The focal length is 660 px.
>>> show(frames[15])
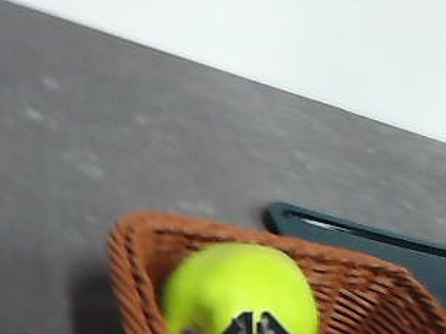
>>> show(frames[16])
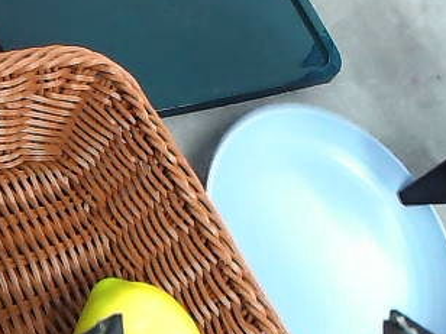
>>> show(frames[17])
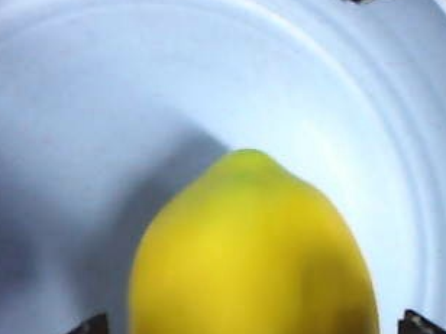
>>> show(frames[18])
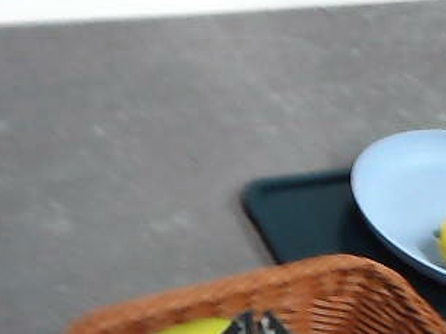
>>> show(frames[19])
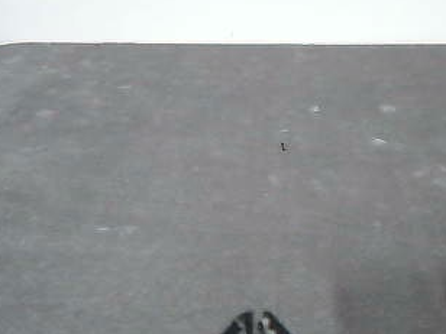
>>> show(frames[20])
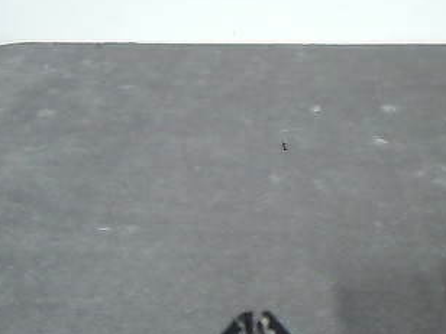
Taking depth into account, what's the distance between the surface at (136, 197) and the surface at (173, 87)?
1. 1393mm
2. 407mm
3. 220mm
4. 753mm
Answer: 3
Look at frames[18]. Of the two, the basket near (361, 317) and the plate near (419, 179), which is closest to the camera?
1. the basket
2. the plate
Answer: 1
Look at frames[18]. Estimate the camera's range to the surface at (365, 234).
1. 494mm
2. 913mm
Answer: 1
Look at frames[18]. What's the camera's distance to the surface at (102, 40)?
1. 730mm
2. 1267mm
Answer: 1
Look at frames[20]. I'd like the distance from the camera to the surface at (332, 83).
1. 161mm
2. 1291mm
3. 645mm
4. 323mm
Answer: 3
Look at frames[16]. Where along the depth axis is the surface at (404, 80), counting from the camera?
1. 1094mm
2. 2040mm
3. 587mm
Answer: 3
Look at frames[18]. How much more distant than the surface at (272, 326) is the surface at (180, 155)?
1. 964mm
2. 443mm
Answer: 2
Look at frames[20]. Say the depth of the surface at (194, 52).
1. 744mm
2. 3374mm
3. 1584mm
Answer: 1
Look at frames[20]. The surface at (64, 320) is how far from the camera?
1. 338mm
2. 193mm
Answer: 1
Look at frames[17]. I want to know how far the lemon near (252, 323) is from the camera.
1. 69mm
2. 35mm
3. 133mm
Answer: 3
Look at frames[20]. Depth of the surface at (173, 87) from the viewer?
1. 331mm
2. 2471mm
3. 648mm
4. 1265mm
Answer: 3
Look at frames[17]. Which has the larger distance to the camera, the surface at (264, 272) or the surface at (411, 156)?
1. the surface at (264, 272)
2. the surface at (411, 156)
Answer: 2
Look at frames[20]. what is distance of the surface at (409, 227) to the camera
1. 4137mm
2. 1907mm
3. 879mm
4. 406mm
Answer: 4
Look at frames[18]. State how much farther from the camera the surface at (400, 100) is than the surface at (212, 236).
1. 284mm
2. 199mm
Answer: 2
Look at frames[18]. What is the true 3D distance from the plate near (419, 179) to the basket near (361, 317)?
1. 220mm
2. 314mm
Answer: 1
